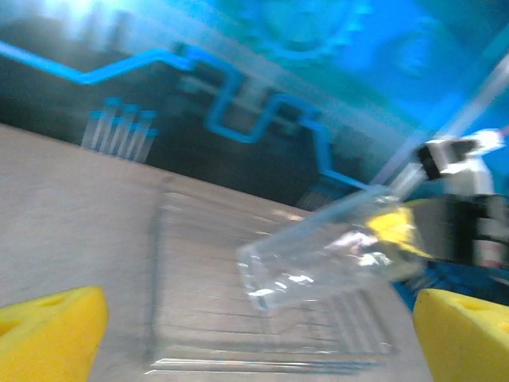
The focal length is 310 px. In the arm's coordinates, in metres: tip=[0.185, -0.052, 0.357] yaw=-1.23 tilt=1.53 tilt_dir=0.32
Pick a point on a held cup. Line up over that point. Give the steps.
Held cup: pixel (318, 255)
Spot straight below the gripper: below the picture
Offset right in the picture ≈ 0.107 m
Offset up in the picture ≈ 0.157 m
Picture right, in the arm's axes = (cos(yaw), sin(yaw)) = (cos(-1.23), sin(-1.23)) = (0.334, -0.942)
Picture up, in the arm's axes = (-sin(yaw), cos(yaw)) = (0.942, 0.334)
Move = offset right × picture right + offset up × picture up = 0.107 × (0.334, -0.942) + 0.157 × (0.942, 0.334) = (0.184, -0.048) m
Target = tip + move = (0.185, -0.052) + (0.184, -0.048) = (0.369, -0.100) m
Distance to move = √(0.184² + (-0.048)²) = 0.190 m
Lined up to begin with (within 0.02 m)? 0.190 ≥ 0.02, so no
